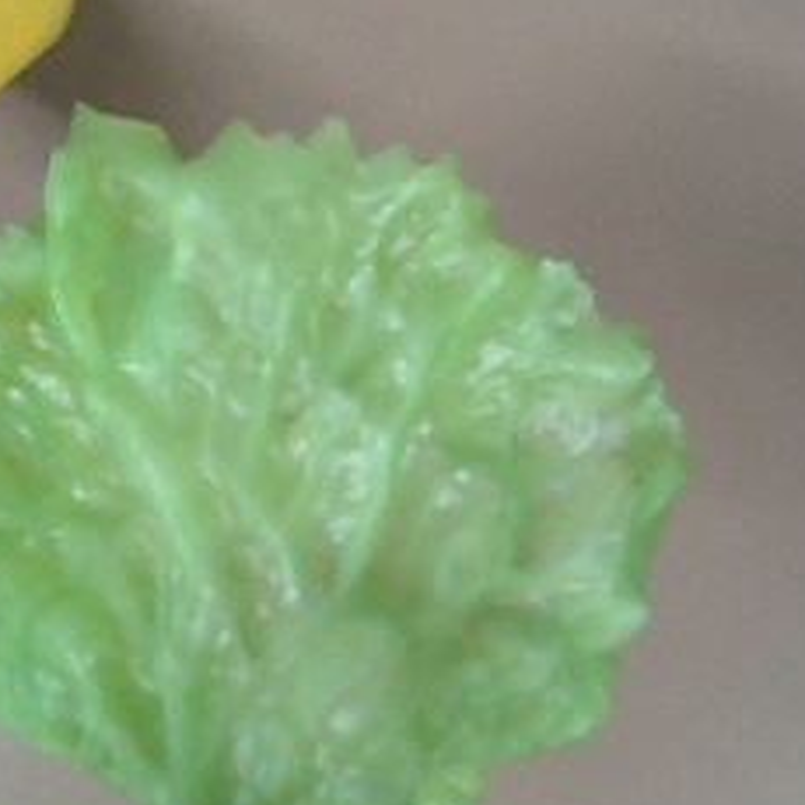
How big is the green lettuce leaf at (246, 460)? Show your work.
Real span ≈ 8.1 cm
Opposite edges: (19, 233), (536, 750)
Apparent span = √((536 − 19)² + (750 − 233)²) = 731 px
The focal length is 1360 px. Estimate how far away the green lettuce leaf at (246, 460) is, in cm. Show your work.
Depth = focal length × real span / apparent span = 1360 × 8.1 / 731 = 15.1 cm
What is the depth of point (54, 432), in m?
0.15
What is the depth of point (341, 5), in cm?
33.6
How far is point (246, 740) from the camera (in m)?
0.14
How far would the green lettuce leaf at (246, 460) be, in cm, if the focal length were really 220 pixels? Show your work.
Depth = focal length × real span / apparent span = 220 × 8.1 / 731 = 2.4 cm
